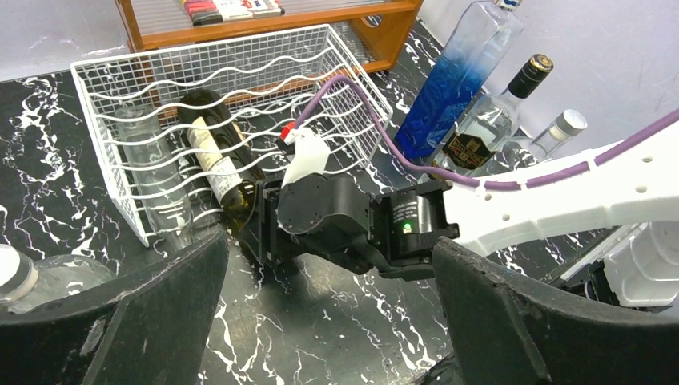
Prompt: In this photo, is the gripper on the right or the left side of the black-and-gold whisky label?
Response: left

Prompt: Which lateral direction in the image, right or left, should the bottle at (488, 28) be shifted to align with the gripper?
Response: left

